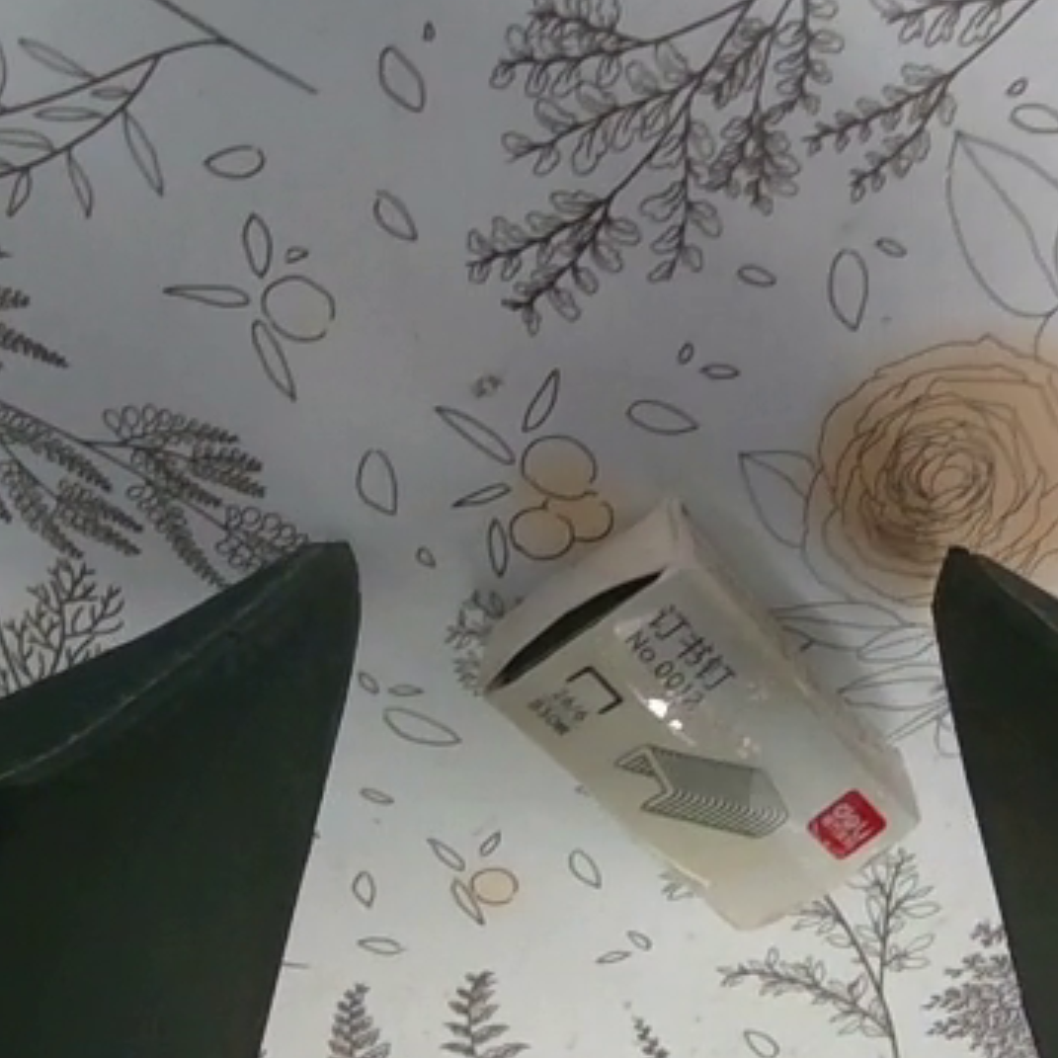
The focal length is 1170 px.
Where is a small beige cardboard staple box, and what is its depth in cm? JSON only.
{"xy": [635, 665], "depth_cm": 13.9}
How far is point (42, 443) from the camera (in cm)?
14.1
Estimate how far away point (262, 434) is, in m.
0.14
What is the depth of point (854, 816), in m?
0.15
